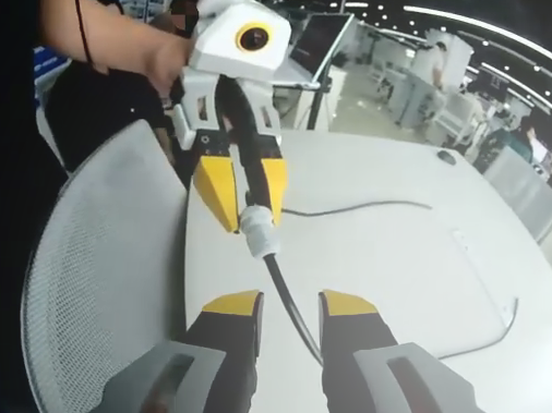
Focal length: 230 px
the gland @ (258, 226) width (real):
2cm
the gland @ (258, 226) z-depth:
13cm
